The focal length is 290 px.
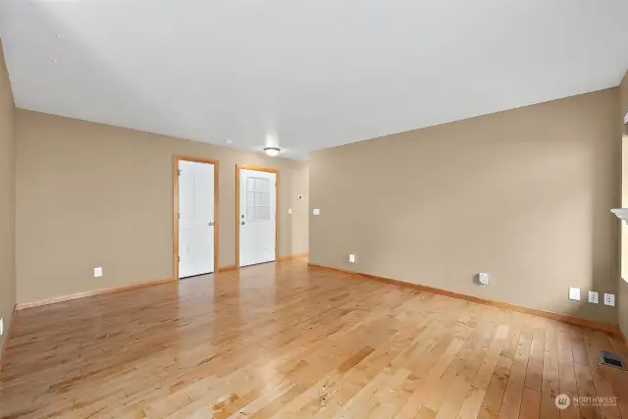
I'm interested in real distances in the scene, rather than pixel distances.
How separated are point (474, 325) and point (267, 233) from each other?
422 cm

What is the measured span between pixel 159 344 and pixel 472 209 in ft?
12.4

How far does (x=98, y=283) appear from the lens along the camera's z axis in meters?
4.02

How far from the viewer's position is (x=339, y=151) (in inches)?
213

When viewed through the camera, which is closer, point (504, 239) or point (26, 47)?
point (26, 47)

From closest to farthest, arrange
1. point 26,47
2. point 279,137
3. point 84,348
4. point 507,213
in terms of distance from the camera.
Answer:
point 26,47 < point 84,348 < point 507,213 < point 279,137

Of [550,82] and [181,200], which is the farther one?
[181,200]

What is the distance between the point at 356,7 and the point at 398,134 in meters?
3.04

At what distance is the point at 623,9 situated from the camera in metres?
1.72

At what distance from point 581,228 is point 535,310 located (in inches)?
40.2

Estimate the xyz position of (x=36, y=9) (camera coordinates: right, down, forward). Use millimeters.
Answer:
(-1608, -1161, 1703)

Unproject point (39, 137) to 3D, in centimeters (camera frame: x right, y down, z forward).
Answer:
(-334, -87, 358)

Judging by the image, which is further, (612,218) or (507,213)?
(507,213)

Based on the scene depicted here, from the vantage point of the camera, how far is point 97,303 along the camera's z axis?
363cm

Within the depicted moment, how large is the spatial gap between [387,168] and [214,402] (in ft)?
12.7

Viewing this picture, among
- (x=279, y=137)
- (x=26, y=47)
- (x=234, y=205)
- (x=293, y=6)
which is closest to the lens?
(x=293, y=6)

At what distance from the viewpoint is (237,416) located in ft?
5.52

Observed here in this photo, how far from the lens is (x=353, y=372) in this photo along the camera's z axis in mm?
2152

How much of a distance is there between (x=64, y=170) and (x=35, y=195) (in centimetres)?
43

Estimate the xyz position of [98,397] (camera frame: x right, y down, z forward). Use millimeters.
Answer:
(-1352, 1182, 1843)

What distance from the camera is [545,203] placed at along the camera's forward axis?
324 centimetres

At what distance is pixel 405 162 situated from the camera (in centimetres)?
445

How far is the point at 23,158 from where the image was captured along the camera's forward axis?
349cm
